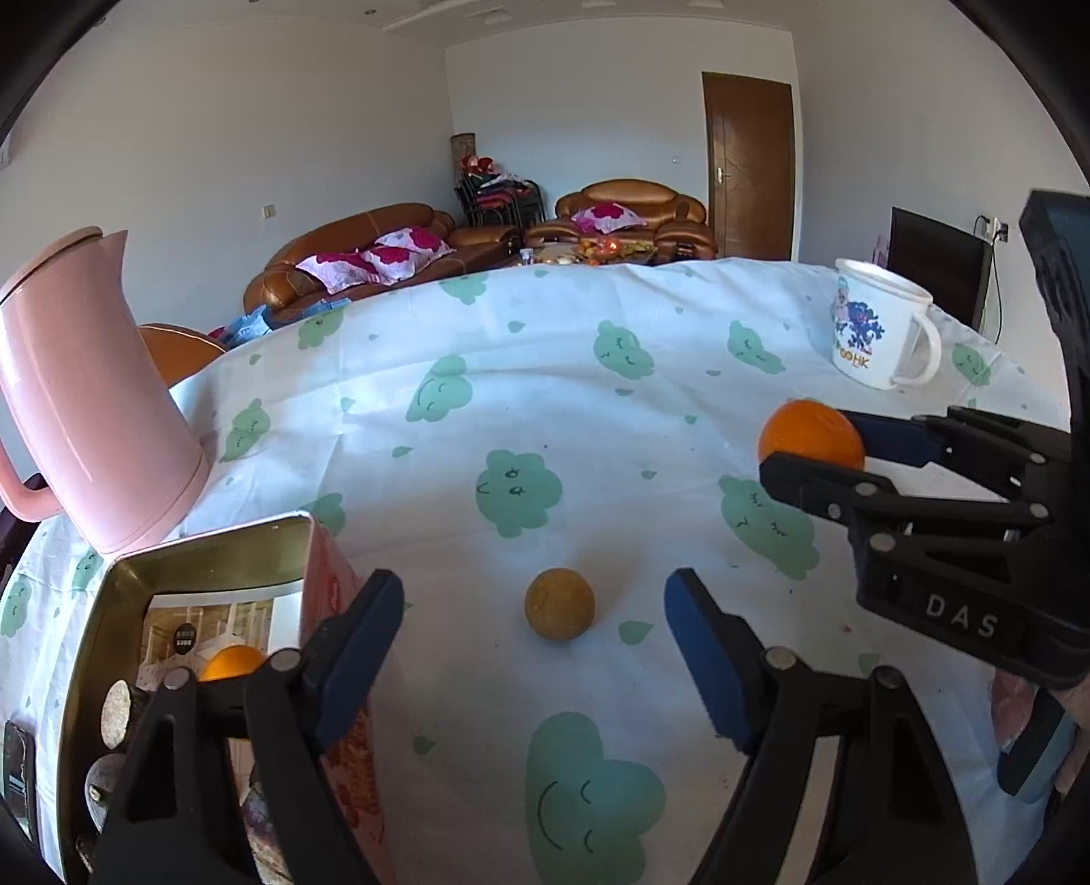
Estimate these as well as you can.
Prompt: What distance is the small yellow-brown fruit from the camera at in cm? A rough figure will do.
Response: 14 centimeters

Prompt: Width of the small yellow-brown fruit greater than 5 centimeters?
Response: nope

